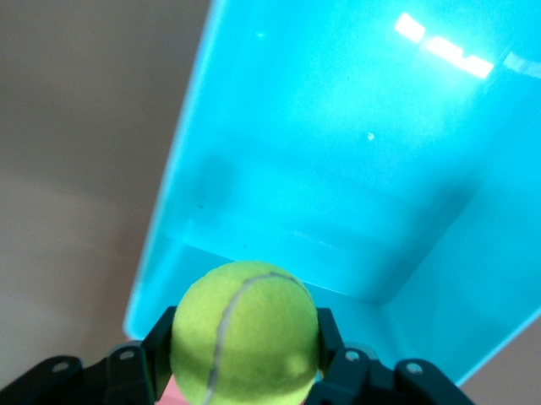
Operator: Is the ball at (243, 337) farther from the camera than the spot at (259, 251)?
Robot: Nope.
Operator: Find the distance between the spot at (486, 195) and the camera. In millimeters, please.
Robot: Depth: 218 mm.
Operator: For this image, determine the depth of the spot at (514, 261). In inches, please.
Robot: It's 7.6 in away.
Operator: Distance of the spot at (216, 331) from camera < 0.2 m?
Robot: Yep.
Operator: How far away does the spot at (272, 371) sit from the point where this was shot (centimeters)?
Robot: It's about 11.8 cm away.
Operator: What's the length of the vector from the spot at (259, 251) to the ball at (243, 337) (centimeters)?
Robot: 14.7 cm
